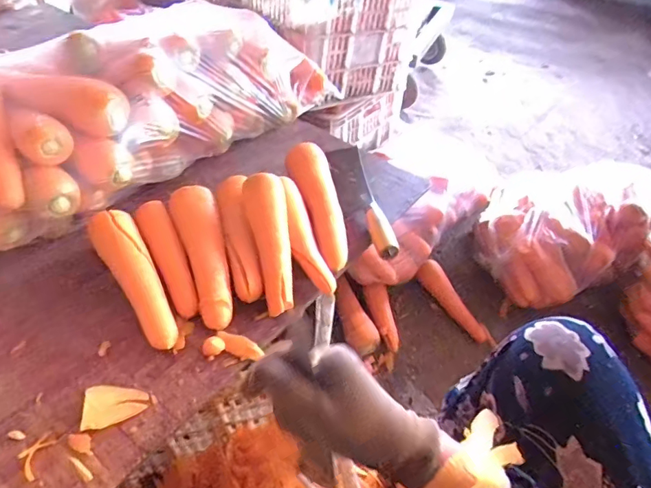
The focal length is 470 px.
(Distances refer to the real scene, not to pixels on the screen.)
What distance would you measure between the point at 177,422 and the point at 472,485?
0.989 feet

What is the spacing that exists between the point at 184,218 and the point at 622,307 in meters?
0.861

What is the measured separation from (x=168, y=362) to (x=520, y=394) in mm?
367

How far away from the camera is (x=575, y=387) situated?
0.407 m

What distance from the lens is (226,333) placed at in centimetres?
54.6

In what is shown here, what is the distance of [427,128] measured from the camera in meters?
1.459

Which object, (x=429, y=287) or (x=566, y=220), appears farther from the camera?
(x=429, y=287)

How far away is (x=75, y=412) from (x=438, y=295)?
0.742 m

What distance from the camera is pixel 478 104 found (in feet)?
5.092

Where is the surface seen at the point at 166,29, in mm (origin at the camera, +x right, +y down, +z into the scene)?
(-222, -299, 653)

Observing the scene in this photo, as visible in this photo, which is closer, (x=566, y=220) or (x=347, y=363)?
(x=347, y=363)

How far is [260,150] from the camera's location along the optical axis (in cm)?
83.7

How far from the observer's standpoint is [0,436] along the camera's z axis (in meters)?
0.458

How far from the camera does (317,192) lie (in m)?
0.673

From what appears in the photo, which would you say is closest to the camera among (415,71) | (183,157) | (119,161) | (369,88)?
(119,161)

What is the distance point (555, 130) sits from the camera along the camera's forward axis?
1.427 m

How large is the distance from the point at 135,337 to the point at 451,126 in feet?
4.061

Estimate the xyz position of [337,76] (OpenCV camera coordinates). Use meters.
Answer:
(0.025, -0.338, 0.942)

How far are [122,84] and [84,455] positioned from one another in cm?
44.8

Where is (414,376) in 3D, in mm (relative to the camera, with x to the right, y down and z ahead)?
(175, 259, 908)

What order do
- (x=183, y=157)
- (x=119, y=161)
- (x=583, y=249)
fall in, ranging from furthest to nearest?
(x=583, y=249), (x=183, y=157), (x=119, y=161)

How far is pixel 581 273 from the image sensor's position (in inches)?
37.28

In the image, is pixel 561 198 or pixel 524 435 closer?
pixel 524 435
